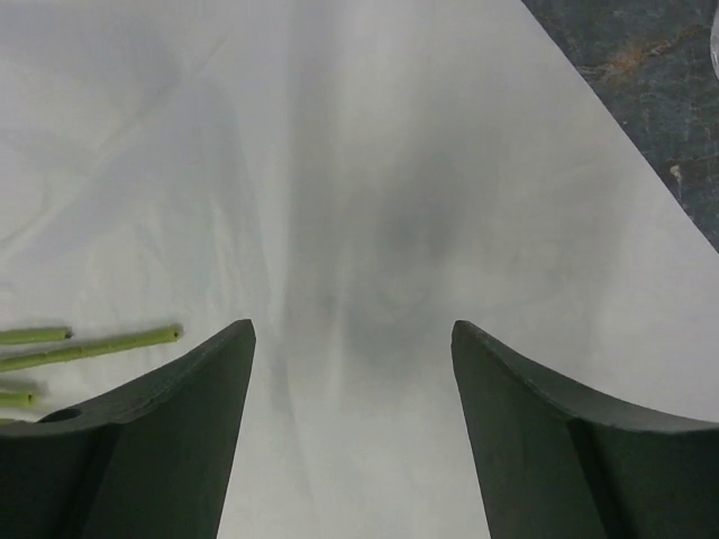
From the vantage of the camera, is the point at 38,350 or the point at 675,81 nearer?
the point at 38,350

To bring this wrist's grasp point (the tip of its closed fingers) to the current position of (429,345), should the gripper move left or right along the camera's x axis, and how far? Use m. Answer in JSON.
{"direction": "right", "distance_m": 0.035}

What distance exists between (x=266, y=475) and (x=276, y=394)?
4.0cm

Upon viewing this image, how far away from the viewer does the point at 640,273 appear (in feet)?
0.693

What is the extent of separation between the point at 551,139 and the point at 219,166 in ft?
0.476

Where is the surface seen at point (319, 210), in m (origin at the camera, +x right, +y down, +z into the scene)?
(-0.016, -0.026, 0.187)

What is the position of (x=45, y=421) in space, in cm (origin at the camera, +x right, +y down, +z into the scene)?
(-5.1, 2.5, 7.1)

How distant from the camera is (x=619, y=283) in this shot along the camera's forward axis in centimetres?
21.1

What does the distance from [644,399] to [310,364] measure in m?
0.171

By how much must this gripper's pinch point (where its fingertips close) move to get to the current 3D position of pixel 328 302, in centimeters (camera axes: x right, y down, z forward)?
(-1.1, -0.7, 4.4)

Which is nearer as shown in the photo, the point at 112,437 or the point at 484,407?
the point at 112,437

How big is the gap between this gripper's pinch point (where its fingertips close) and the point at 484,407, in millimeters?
52

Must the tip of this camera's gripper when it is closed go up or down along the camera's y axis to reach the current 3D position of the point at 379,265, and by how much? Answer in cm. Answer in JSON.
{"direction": "up", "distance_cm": 2.3}

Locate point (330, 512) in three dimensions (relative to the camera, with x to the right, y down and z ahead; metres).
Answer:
(-0.013, 0.115, 0.208)

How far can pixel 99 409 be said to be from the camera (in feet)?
0.256

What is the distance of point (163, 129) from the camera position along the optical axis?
0.573 feet

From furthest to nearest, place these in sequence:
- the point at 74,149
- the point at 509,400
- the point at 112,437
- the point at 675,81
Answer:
the point at 675,81, the point at 74,149, the point at 509,400, the point at 112,437

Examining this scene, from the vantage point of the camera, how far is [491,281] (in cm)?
20.2

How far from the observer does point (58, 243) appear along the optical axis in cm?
17.5

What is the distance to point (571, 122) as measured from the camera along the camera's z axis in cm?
19.6

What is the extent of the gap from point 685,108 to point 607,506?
213 mm

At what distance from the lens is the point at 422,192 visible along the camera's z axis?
0.192 m

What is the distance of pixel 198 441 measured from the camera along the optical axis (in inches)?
3.89

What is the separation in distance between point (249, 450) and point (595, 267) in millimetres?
183

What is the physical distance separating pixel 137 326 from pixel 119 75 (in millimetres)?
100

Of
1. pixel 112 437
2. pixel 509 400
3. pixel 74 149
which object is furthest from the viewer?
pixel 74 149
